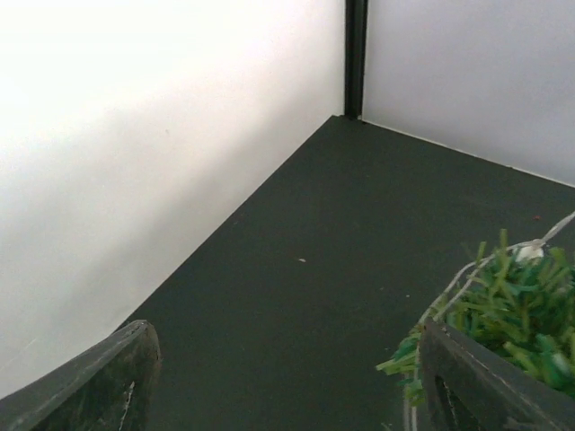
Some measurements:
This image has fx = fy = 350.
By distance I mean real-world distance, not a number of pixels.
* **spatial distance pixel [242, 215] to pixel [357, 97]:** 346 millimetres.
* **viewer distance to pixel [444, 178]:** 552 millimetres.
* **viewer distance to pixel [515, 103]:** 544 millimetres.
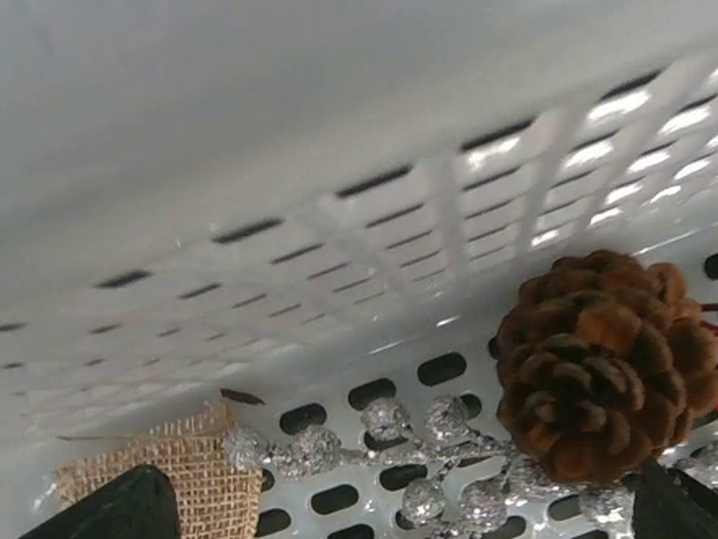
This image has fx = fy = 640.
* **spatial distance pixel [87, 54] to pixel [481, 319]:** 105 millimetres.
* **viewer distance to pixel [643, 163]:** 77 millimetres.
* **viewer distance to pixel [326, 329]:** 116 millimetres.
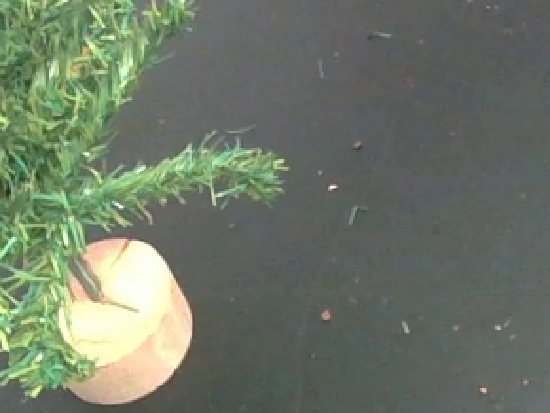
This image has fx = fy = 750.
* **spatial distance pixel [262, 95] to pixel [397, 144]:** 133 millimetres.
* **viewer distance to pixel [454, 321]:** 476 millimetres.
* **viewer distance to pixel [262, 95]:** 641 millimetres.
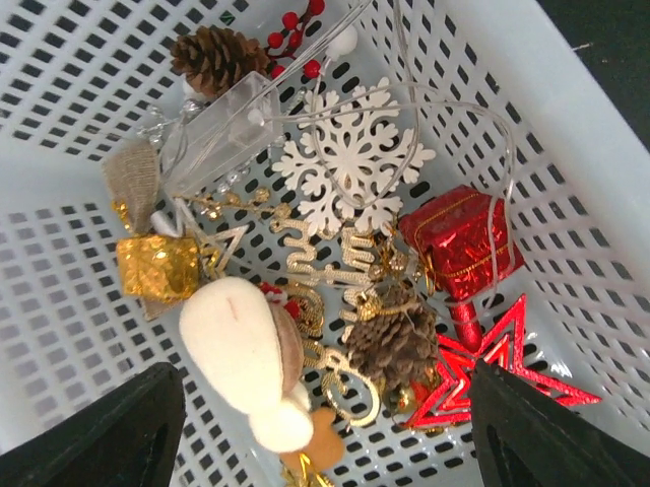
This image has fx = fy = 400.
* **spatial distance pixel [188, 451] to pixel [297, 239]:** 140 millimetres.
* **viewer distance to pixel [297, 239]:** 224 millimetres.
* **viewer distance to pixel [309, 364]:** 229 millimetres.
